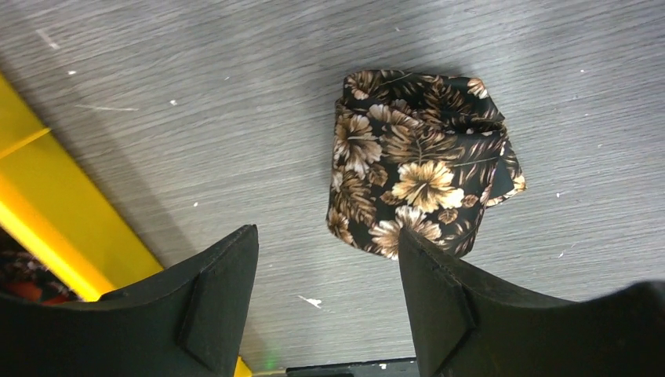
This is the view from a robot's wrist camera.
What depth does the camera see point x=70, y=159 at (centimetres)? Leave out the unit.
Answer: 21.2
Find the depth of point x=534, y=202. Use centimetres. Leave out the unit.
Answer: 21.6
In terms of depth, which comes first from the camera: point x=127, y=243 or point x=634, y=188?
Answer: point x=634, y=188
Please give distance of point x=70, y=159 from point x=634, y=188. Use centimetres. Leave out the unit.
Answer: 35.3
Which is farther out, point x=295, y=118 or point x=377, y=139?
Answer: point x=295, y=118
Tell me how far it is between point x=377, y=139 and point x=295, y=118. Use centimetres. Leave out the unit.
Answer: 6.6
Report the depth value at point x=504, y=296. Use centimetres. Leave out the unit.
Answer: 7.0
